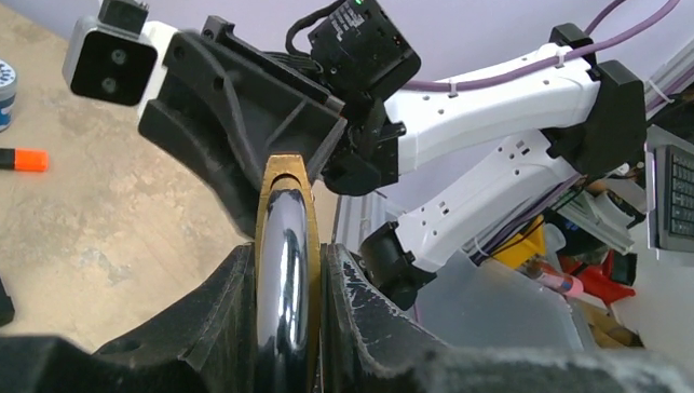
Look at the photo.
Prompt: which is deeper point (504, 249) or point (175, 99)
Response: point (504, 249)

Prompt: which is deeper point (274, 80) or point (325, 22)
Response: point (325, 22)

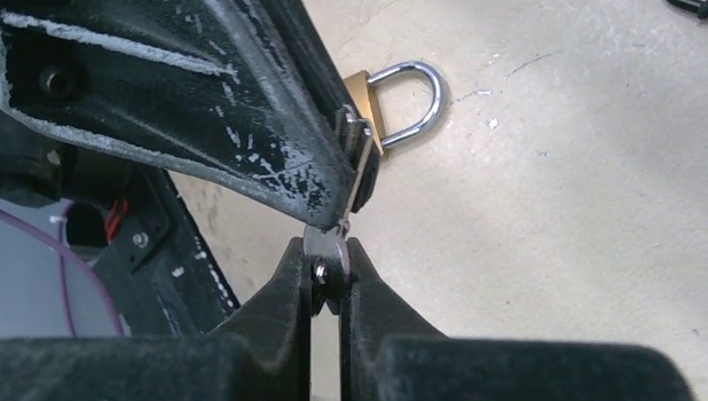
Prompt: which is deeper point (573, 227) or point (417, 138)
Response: point (417, 138)

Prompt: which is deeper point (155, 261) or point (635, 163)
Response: point (155, 261)

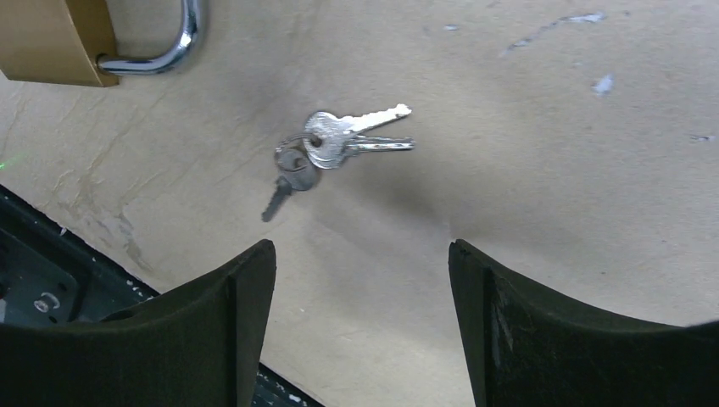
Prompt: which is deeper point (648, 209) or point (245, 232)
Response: point (245, 232)

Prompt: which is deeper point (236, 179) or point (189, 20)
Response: point (236, 179)

